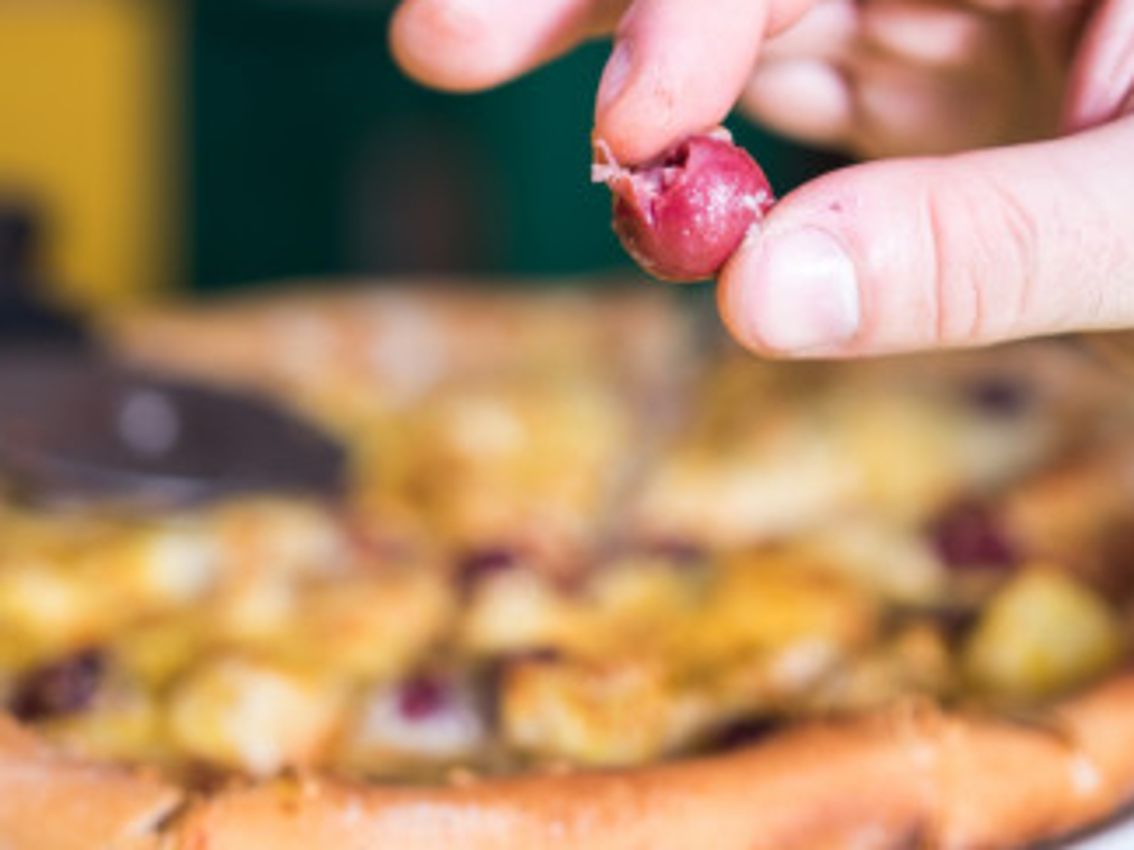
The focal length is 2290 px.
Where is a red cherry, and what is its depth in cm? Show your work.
Position in the image: (687, 204)
Endpoints: (621, 236), (764, 173)
Size in the image = √((764 - 621)² + (236 - 173)²) = 156 px
True size ≈ 2.3 cm
Distance from the camera = focal length · true size / size in the image = 2290 · 2.3 / 156 = 33.8 cm
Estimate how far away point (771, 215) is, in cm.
33.1
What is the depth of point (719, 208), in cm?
33.5
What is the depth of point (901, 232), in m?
0.331
